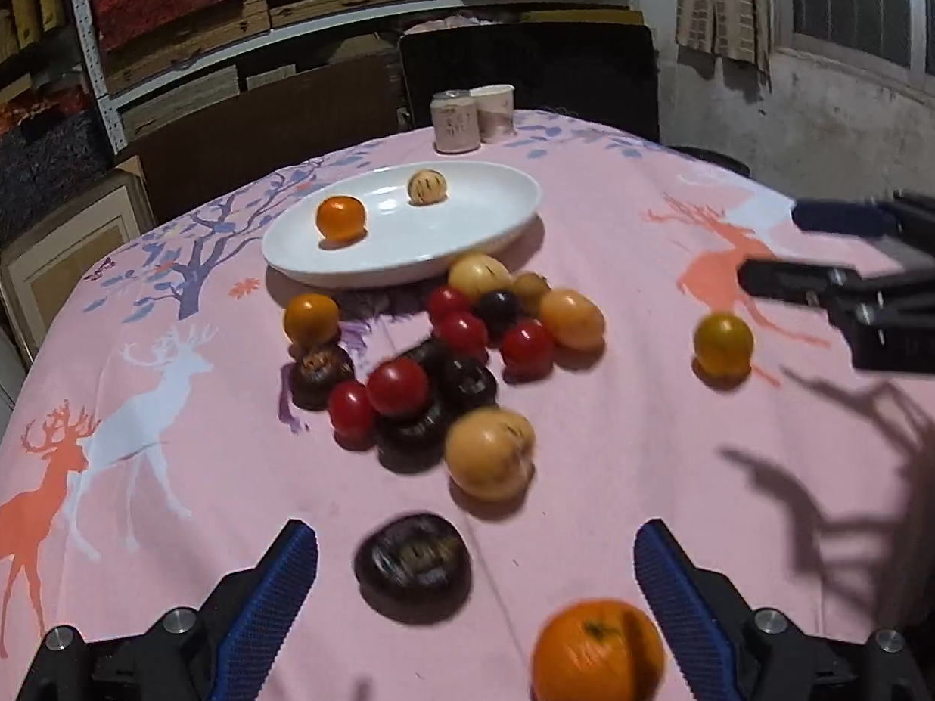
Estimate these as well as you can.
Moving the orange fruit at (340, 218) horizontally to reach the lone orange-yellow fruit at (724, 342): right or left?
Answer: Right
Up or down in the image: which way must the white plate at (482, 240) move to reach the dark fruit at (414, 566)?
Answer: Down
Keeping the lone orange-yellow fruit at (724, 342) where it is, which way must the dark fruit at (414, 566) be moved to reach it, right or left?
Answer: Right
